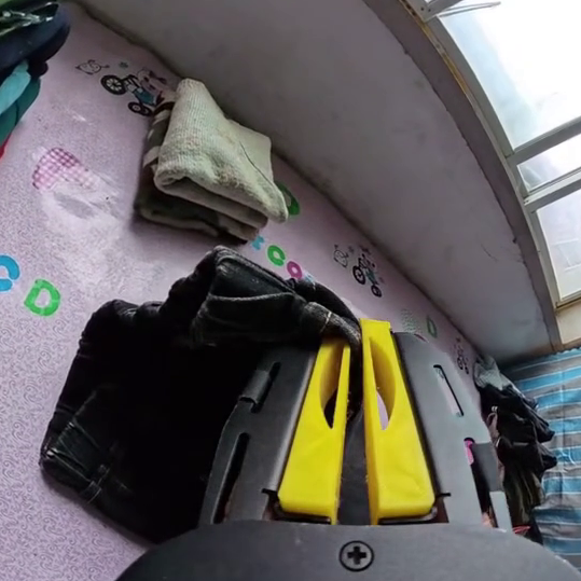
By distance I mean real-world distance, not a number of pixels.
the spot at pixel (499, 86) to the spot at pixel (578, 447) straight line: 178.1 cm.
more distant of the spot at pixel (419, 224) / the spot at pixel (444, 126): The spot at pixel (419, 224).
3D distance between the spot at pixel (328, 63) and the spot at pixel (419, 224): 64.4 cm.
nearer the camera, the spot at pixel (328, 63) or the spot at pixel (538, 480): The spot at pixel (328, 63).
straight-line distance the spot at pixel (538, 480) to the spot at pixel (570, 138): 150.2 cm.
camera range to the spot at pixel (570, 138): 81.3 cm.
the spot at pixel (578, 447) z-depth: 96.0 cm.
